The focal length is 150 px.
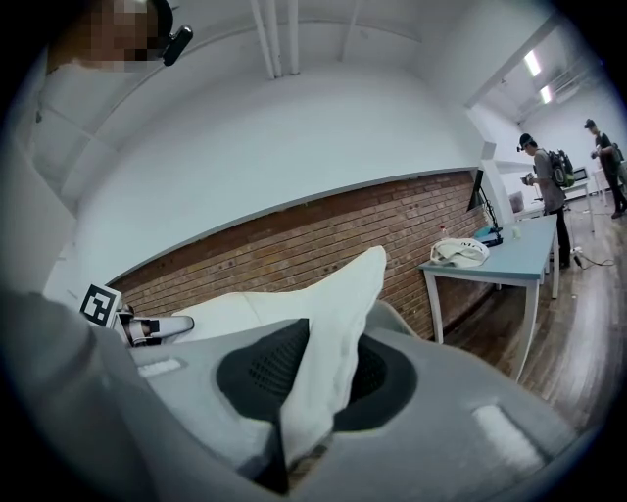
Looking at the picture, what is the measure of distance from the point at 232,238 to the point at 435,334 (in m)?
1.79

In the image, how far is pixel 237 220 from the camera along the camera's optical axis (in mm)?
827

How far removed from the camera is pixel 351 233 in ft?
3.25

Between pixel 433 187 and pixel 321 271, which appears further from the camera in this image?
pixel 433 187

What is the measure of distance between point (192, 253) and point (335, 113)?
4.967ft

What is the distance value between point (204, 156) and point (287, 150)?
625 mm

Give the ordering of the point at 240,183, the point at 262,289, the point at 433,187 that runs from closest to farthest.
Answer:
1. the point at 240,183
2. the point at 262,289
3. the point at 433,187

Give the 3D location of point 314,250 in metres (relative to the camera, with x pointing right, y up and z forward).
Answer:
(-0.009, -0.023, 0.968)

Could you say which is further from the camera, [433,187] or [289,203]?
[433,187]

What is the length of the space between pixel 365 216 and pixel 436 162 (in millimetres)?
830

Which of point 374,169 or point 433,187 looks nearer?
point 374,169

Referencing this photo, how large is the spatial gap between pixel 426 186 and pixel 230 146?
1.59 m

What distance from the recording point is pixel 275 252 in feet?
3.12

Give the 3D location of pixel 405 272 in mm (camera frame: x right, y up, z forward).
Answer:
(659, -187, 997)

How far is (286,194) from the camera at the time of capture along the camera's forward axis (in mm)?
840

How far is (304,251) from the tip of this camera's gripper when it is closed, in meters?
0.86

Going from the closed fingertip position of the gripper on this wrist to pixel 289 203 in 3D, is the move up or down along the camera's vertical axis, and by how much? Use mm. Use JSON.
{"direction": "up", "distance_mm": 316}

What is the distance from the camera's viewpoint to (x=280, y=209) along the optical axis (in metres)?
0.90

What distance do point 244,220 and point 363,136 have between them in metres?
1.02

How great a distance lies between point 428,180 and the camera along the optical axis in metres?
1.07

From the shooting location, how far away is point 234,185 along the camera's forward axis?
2.702ft

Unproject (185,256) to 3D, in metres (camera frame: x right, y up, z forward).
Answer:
(-0.983, -0.071, 0.901)

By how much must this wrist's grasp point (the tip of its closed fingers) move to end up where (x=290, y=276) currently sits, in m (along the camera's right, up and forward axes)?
(-0.161, -0.137, 0.840)

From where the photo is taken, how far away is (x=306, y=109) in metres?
0.89

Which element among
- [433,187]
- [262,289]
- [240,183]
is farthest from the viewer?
[433,187]

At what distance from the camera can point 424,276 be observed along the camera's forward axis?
1005 millimetres

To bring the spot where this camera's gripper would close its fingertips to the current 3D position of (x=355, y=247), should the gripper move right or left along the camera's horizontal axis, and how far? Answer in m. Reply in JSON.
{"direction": "right", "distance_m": 0.271}
